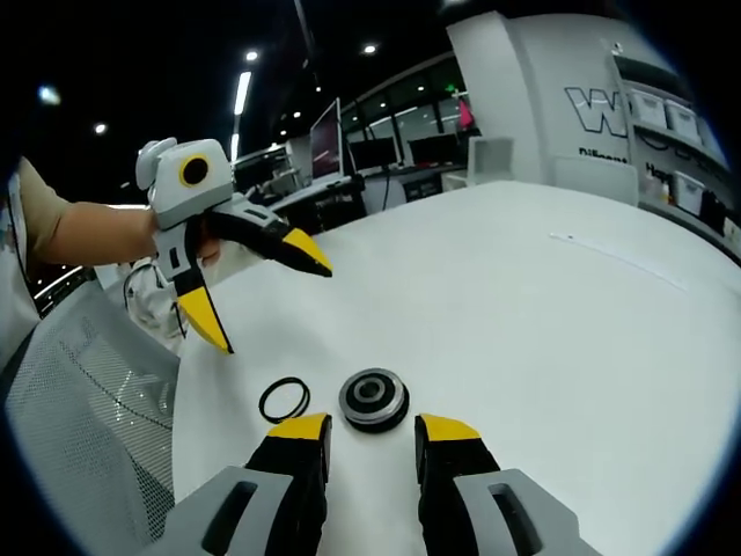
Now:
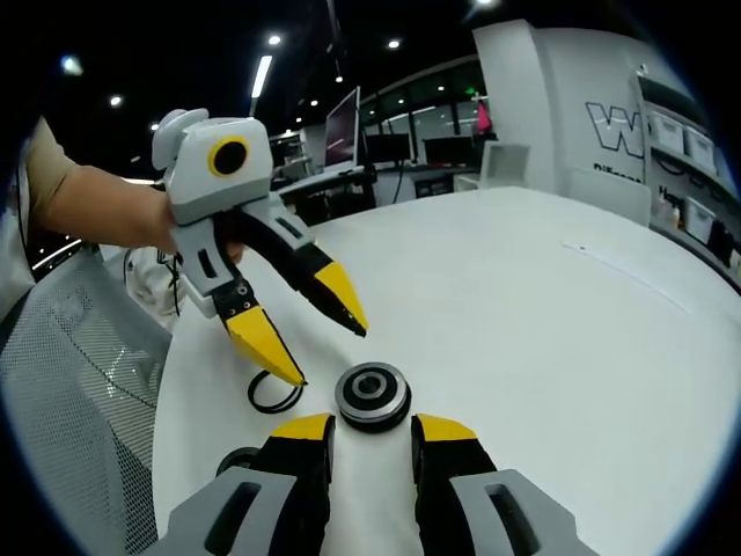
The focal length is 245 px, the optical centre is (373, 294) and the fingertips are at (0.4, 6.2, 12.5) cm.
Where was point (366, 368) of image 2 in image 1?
[366, 375]
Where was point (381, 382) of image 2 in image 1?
[380, 386]
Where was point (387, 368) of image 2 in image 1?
[385, 373]
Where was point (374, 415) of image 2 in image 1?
[375, 417]
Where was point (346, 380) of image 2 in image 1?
[348, 387]
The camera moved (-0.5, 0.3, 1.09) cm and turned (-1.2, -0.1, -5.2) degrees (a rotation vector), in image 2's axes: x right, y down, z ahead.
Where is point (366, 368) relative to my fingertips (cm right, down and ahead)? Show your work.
In image 1: (366, 375)
Lens distortion: small
Without the rotation = (366, 375) rotated by (1.2, 0.1, 5.2) degrees = (359, 368)
Parallax in x = 359 - 366 = -7 px, too small to triangulate
Depth by eye ≈ 14.5 cm
Right of the camera = (x - centre x) · depth / focal length = (366 - 373) · 14.5 / 245 = -0.4 cm
Down from the camera = (y - centre y) · depth / focal length = (368 - 294) · 14.5 / 245 = 4.4 cm
Offset = (right, down, depth) - fingertips = (-0.4, 4.4, 14.5) - (0.4, 6.2, 12.5) = (-0.8, -1.8, 2.0) cm
Would the fingertips close on that exact spot? no
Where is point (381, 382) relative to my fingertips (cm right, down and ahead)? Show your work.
In image 1: (380, 386)
Lens distortion: small
Without the rotation = (380, 386) rotated by (1.2, 0.1, 5.2) degrees = (372, 380)
Parallax in x = 372 - 381 = -9 px, too small to triangulate
Depth by eye ≈ 13.3 cm
Right of the camera ≈ 0.5 cm
Down from the camera ≈ 5.0 cm
Offset = (right, down, depth) - fingertips = (0.5, 5.0, 13.3) - (0.4, 6.2, 12.5) = (0.1, -1.2, 0.8) cm
Would the fingertips close on that exact spot? maybe
